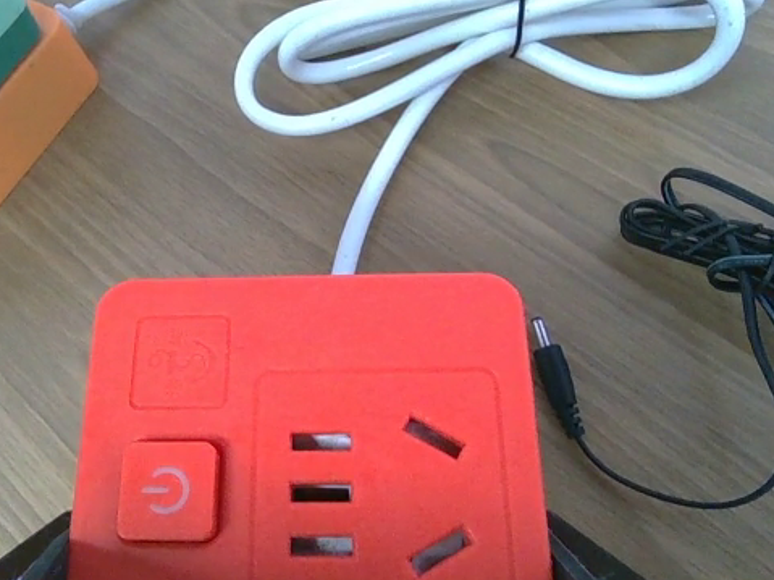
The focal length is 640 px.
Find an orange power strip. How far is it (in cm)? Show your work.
Location: (311, 508)
Endpoints: (76, 495), (542, 495)
Span in the image = 542 - 76 = 466 px
True span ~ 5.8 cm
Depth = focal length * true span / span in the image = 640 * 5.8 / 466 = 8.0 cm
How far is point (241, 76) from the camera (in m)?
0.212
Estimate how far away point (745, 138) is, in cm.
20.0
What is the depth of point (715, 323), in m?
0.181
